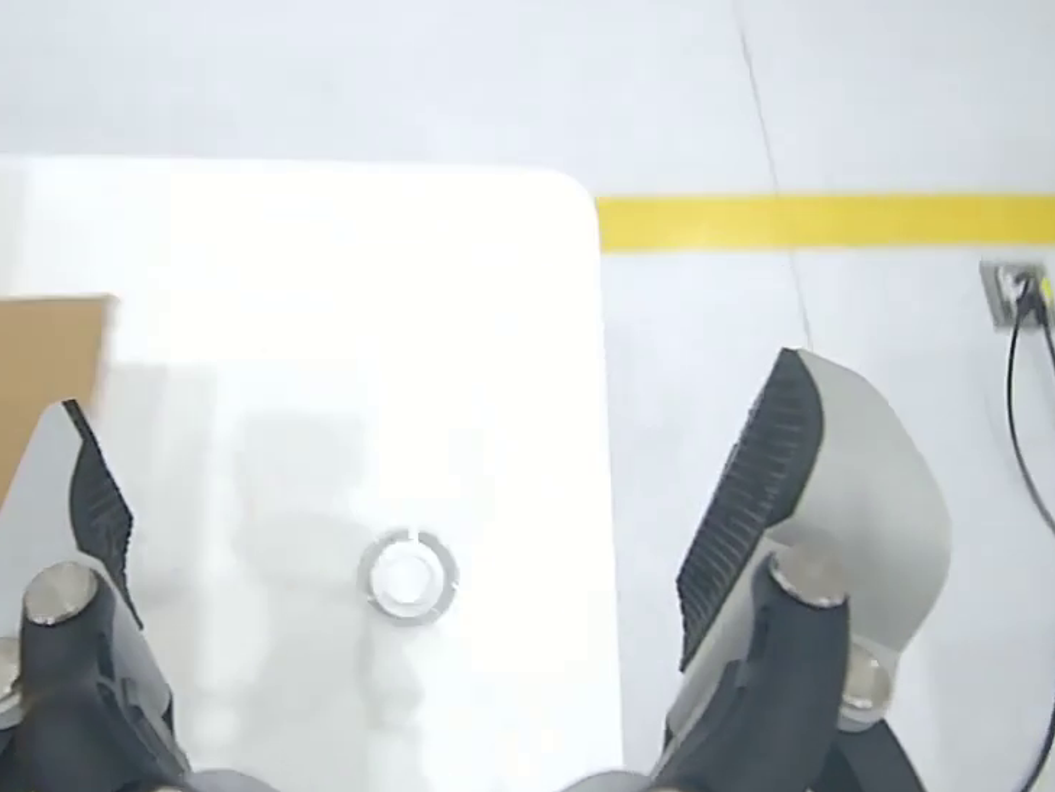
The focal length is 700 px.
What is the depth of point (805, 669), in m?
0.07
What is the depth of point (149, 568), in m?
0.34
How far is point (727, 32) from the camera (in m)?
1.22
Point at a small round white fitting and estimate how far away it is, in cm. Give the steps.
Location: (408, 574)
Edge pixels: (358, 577), (458, 577)
Apparent span = 458 − 358 = 100 px
Real span ≈ 4.9 cm
Depth = focal length × real span / apparent span = 700 × 4.9 / 100 = 34.3 cm
